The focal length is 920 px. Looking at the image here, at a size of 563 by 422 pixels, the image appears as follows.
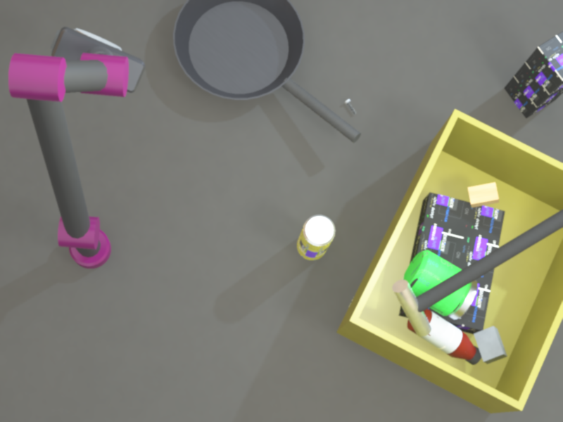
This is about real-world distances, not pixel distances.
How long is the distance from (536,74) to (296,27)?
440 millimetres

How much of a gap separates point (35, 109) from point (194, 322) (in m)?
0.590

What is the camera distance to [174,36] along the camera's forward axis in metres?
1.673

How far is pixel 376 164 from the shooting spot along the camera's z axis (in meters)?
1.688

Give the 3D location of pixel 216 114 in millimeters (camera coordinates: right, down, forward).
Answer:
(-119, -177, 1691)

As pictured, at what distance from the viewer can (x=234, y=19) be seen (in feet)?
5.687

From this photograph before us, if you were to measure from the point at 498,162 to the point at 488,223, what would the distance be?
0.110 metres

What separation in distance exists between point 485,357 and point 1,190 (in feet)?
2.910

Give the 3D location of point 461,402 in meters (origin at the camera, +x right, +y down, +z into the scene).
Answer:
(0.311, 0.332, 1.596)

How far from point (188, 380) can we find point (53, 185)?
453mm

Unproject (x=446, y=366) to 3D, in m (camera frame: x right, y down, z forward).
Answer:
(0.257, 0.242, 1.439)

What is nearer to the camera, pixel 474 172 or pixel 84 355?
pixel 84 355

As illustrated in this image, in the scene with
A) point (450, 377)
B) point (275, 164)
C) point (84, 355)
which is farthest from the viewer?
point (275, 164)

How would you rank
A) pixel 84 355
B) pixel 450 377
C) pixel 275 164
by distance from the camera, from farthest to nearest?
pixel 275 164 → pixel 84 355 → pixel 450 377

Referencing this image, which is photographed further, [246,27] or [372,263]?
[246,27]

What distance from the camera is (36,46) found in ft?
5.574

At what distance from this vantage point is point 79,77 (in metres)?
1.134

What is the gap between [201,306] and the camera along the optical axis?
1606 millimetres

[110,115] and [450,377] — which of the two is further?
[110,115]

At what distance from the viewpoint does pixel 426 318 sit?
1488 millimetres

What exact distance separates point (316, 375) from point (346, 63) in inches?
22.85

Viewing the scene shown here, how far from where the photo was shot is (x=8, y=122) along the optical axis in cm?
166.1

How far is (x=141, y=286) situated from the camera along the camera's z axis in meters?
1.607
